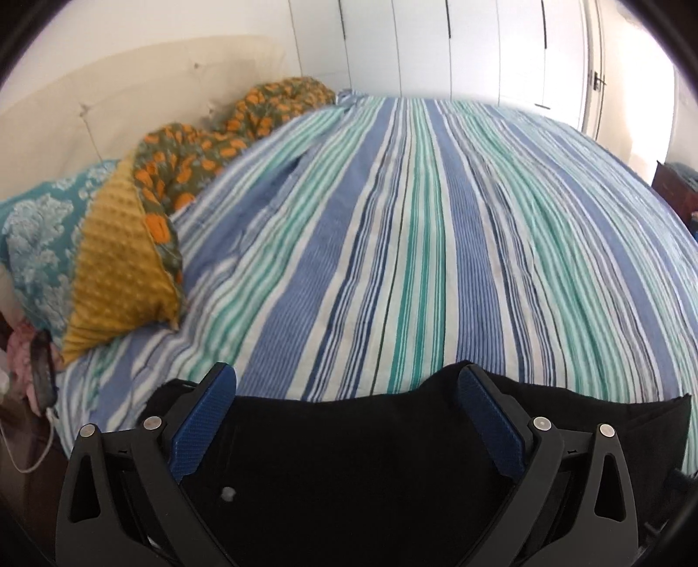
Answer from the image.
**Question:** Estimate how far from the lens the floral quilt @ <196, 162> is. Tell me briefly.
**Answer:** 44.2 centimetres, roughly.

